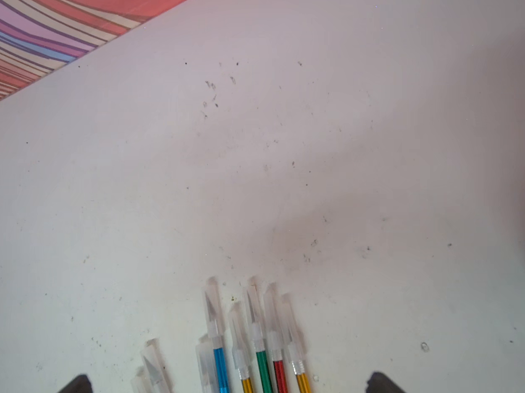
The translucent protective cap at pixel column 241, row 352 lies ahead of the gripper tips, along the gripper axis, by 9.8 centimetres.
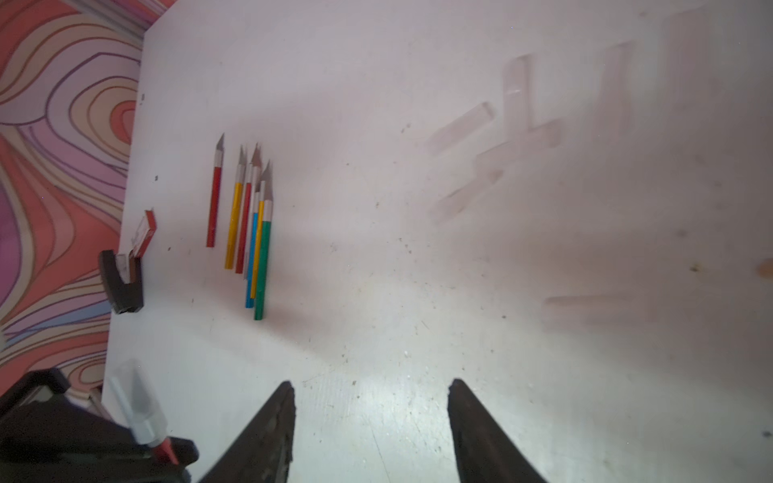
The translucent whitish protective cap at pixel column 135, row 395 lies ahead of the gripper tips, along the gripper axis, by 1.8 centimetres.
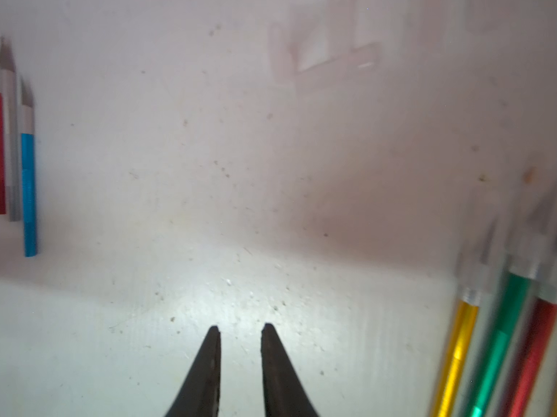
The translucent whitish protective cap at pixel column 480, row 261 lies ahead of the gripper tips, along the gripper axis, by 3.8 centimetres.
